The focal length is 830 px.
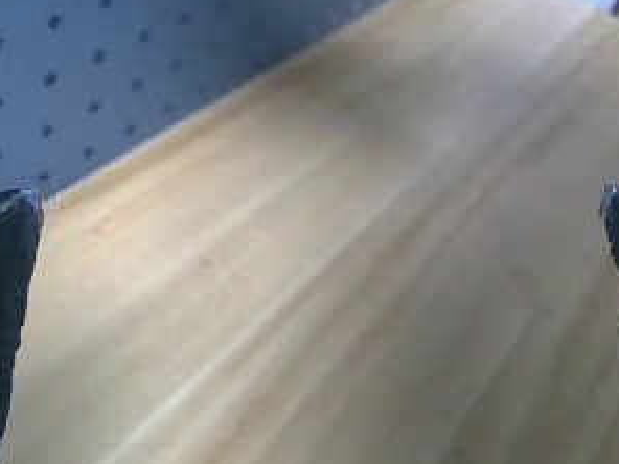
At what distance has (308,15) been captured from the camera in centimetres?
46.8

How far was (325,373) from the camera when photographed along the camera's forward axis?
0.317m

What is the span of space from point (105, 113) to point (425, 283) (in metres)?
0.158

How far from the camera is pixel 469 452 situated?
1.018 feet

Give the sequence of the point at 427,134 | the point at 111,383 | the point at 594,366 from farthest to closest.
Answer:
the point at 427,134 > the point at 594,366 > the point at 111,383

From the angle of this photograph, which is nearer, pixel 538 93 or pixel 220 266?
pixel 220 266

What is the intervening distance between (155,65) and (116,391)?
0.501 ft

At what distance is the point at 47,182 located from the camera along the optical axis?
35.0 centimetres

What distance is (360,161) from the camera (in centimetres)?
40.7

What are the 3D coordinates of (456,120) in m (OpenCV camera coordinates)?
(0.080, -0.062, 0.458)

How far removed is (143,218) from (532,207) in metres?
0.194

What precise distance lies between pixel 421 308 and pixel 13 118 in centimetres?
18.2

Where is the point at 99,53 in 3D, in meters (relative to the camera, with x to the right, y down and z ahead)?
(-0.087, -0.074, 0.328)

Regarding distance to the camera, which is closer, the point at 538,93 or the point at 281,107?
the point at 281,107

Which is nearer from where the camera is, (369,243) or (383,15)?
(369,243)

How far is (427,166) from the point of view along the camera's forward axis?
42.0 centimetres

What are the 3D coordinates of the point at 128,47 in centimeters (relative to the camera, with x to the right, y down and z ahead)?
(-7.7, -7.9, 34.1)

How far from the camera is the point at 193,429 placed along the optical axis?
28.6 cm

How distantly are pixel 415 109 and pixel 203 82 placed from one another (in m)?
0.119

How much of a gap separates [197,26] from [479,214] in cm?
16.2

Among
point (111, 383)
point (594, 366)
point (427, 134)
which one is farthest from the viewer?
point (427, 134)

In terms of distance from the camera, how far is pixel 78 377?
0.942 ft

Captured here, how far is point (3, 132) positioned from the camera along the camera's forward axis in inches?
12.13
